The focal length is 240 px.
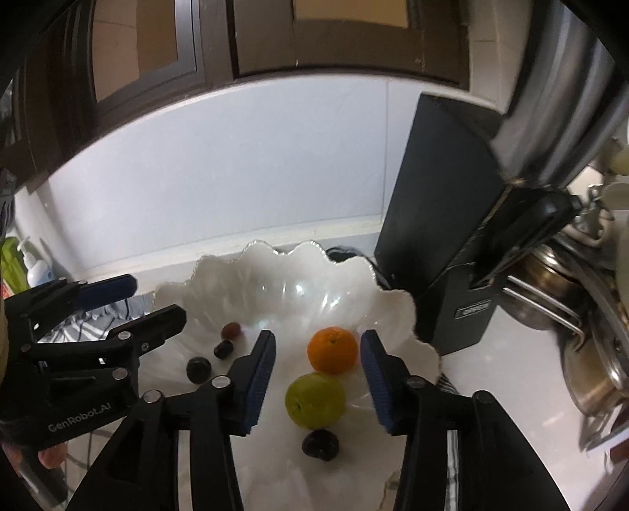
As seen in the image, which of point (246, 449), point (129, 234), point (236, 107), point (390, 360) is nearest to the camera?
point (390, 360)

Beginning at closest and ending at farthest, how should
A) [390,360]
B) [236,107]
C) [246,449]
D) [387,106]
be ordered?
1. [390,360]
2. [246,449]
3. [236,107]
4. [387,106]

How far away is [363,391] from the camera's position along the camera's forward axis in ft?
0.634

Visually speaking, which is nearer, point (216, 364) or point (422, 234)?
point (422, 234)

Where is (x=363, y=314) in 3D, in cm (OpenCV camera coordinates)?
(4.4, 4.3, 23.3)

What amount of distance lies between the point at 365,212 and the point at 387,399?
285mm

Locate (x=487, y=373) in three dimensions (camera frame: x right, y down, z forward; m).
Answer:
(0.186, 0.113, 0.202)

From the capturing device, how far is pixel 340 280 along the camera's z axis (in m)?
0.252

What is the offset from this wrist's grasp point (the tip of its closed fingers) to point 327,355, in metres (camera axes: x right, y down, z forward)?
(0.007, 0.037, 0.073)

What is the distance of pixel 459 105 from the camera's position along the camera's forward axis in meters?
0.123

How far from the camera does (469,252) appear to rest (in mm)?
138

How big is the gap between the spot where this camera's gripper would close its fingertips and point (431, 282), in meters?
0.108

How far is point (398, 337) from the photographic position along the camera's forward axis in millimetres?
197

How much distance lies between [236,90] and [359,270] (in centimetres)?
23.4

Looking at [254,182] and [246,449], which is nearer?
[246,449]

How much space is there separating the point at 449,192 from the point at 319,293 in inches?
6.66

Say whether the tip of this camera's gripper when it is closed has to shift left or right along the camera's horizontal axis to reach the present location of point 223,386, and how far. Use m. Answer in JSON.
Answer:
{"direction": "left", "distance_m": 0.034}

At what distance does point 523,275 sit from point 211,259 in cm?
36.7

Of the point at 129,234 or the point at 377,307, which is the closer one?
the point at 377,307

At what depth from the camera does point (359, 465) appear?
0.448 ft

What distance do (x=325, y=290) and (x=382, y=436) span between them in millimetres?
158

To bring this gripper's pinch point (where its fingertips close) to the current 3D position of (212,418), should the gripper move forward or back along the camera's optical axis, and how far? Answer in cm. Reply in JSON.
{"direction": "back", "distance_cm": 7.2}

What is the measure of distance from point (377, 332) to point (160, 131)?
322mm

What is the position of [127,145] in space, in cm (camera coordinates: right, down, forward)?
(-23.3, -15.3, 19.7)

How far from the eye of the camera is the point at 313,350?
21.2cm

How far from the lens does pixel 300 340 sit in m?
0.249

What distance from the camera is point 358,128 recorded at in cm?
24.6
